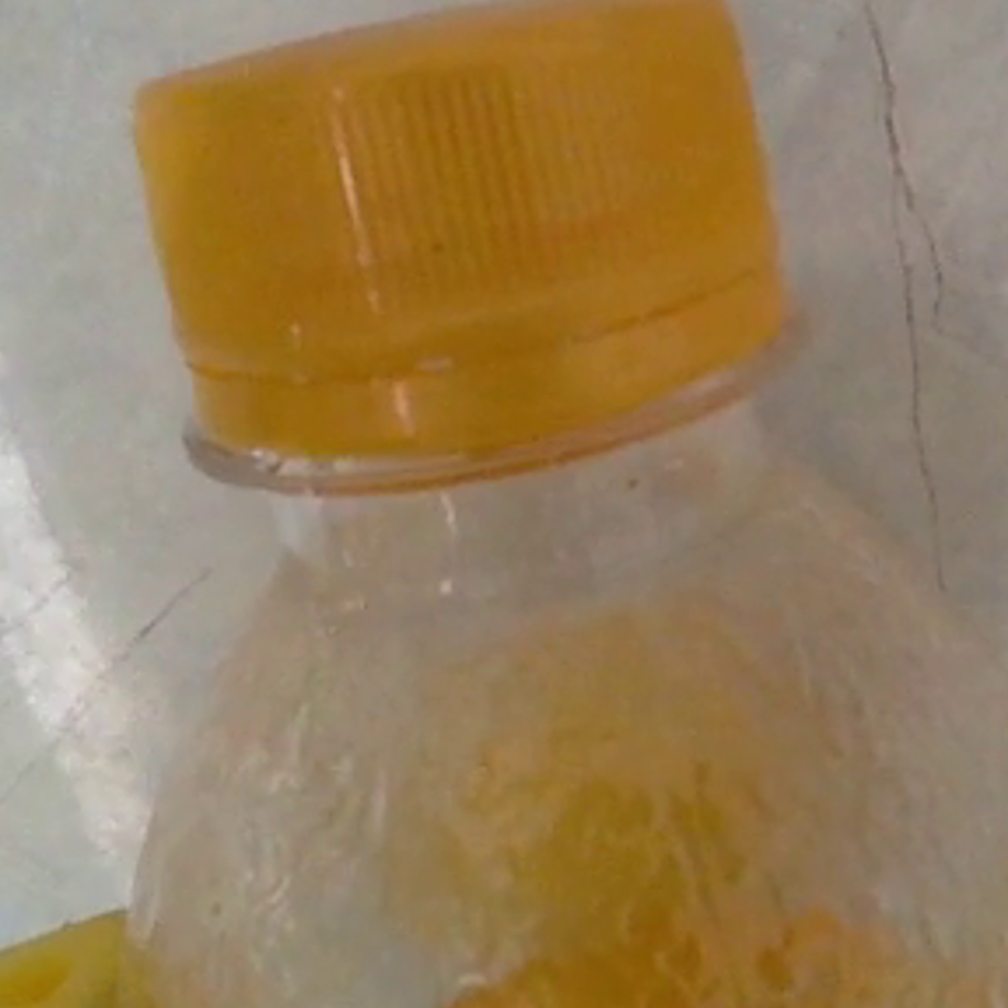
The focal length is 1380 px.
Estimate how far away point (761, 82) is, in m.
0.10
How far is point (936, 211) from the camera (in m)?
0.11
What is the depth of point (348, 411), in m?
0.07
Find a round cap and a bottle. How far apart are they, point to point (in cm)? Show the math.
Round cap: at (456, 232), depth ≈ 7.0 cm
Bottle: at (628, 925), depth ≈ 7.0 cm
Difference in the image plane ≈ 3.6 cm
Depth difference = 7.0 − 7.0 = 0.0 cm
Total distance = √(difference in the image plane² + depth difference²) = √(3.6² + 0.0²) = 3.6 cm
